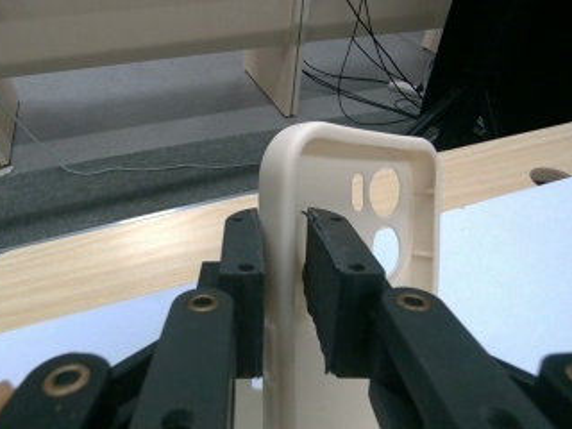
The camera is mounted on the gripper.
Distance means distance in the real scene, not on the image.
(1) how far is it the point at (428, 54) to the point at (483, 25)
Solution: I get 3.9 feet.
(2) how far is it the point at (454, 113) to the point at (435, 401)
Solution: I get 5.1 feet.
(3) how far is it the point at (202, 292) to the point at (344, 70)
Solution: I get 7.2 feet.
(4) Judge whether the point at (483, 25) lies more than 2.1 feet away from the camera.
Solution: yes
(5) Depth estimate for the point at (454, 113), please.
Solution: Roughly 4.7 feet from the viewpoint.
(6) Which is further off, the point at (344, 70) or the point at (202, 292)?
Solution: The point at (344, 70) is deeper.
